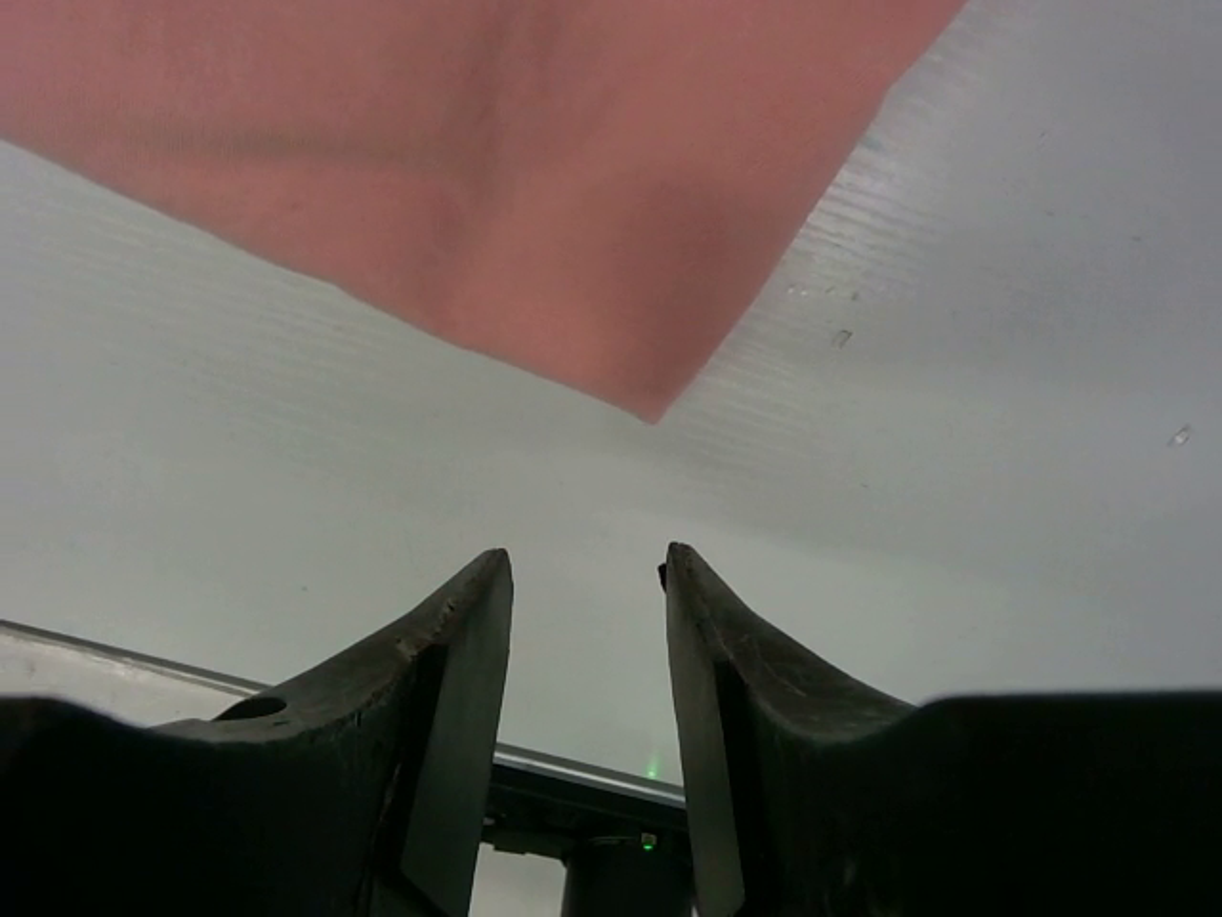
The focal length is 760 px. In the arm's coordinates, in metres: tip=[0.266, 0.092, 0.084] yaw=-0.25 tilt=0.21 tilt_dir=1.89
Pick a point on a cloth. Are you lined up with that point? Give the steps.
Cloth: pixel (566, 186)
Going straight down, the gripper lands at: (619, 395)
Error right in the image ≈ -0.012 m
Error up in the image ≈ 0.054 m
Image right, in the arm's axes = (cos(yaw), sin(yaw)) = (cos(-0.25), sin(-0.25)) = (0.969, -0.247)
Image up, in the arm's axes = (-sin(yaw), cos(yaw)) = (0.247, 0.969)
Move = error right · image right + error up · image up = -0.012 · (0.969, -0.247) + 0.054 · (0.247, 0.969) = (0.002, 0.055) m
New position = tip + move = (0.266, 0.092) + (0.002, 0.055) = (0.268, 0.147) m
Distance to move = √(0.002² + 0.055²) = 0.055 m
Lined up (within 0.02 m)? 0.055 ≥ 0.02, so no
